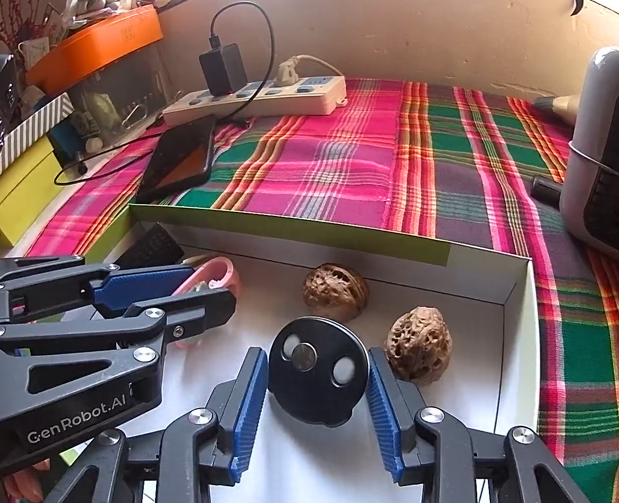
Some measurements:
At what distance from the camera does the spot at pixel (x=73, y=93) appear? Roughly is fine.
35 cm
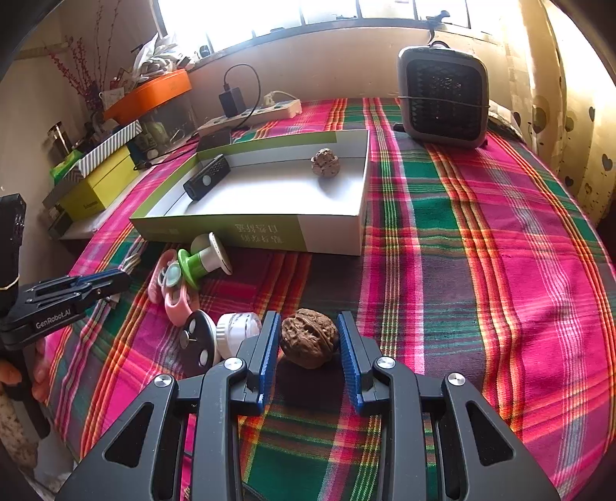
At what distance from the camera does the spot at pixel (x=410, y=291) appear? Roughly is fine.
13 cm
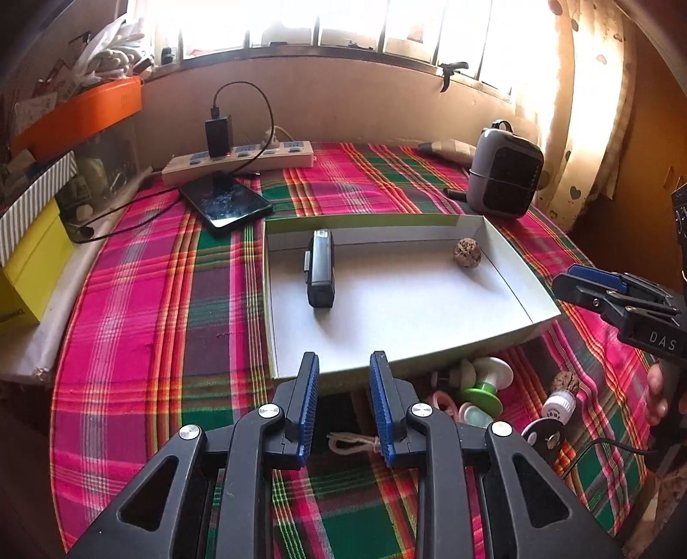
At what distance from the camera does the spot at pixel (x=415, y=342) appear? Roughly is fine.
19 cm
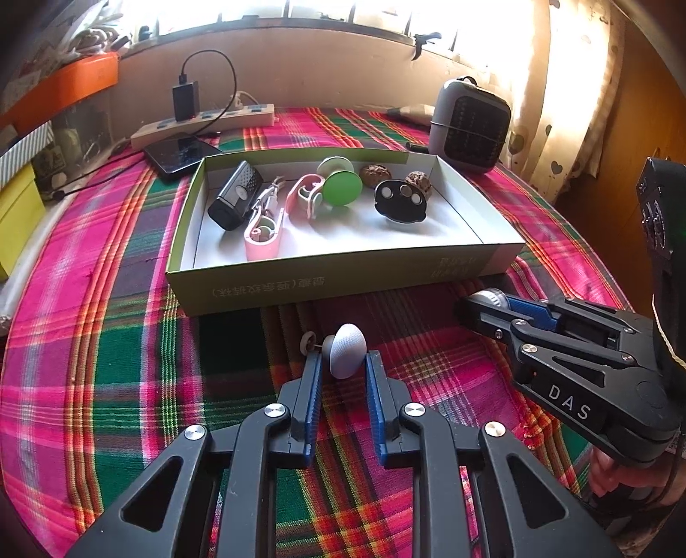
At what distance from the camera does the spot at pixel (x=205, y=304) appear? Roughly is fine.
13 cm
